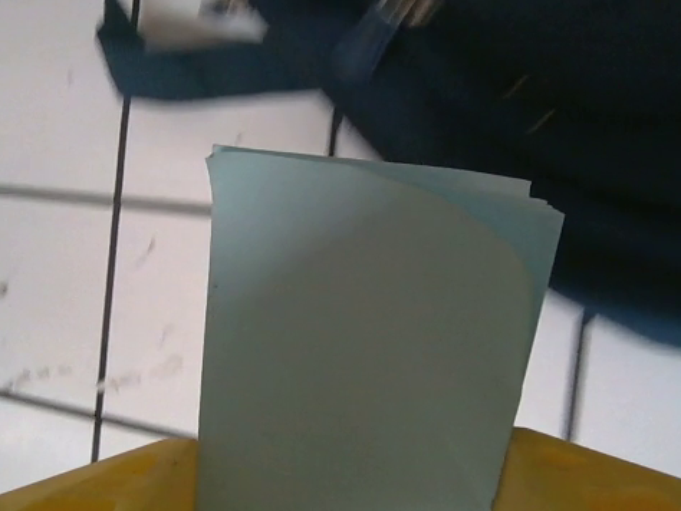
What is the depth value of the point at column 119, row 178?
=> 254 mm.
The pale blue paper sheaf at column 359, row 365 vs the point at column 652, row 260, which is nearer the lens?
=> The pale blue paper sheaf at column 359, row 365.
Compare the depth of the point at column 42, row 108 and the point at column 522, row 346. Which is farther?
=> The point at column 42, row 108.
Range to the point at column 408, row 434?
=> 88 mm.
